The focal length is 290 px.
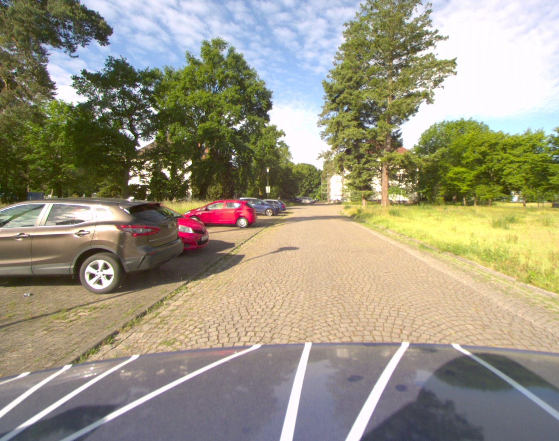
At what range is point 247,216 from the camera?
50.3 ft

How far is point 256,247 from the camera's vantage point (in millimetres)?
10226

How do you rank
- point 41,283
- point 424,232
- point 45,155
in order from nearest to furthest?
point 41,283
point 424,232
point 45,155

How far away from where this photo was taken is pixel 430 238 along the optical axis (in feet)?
32.9

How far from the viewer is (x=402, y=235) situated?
1158 cm

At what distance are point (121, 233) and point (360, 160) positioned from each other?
33.9 m

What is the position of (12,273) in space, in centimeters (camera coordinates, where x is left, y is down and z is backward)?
(423, 84, -521)

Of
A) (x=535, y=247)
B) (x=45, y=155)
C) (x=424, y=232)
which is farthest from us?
(x=45, y=155)

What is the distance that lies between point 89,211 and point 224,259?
3.80 metres

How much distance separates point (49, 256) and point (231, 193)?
6079cm

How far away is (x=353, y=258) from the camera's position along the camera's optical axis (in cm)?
766

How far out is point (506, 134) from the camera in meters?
35.3

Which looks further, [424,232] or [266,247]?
[424,232]

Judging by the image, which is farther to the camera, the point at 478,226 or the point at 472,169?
the point at 472,169

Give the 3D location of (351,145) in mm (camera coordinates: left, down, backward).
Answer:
(-8840, -9060, -33409)

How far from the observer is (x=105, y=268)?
5.06 metres

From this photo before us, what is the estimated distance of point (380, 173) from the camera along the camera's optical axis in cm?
4037

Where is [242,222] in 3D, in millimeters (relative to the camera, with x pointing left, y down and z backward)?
(1813, 55, -15340)

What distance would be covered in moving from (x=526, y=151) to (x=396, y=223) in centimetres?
3049

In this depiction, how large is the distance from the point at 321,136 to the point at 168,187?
118 feet

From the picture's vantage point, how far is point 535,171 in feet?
101

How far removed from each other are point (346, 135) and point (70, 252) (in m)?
31.9

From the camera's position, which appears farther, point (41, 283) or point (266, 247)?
point (266, 247)
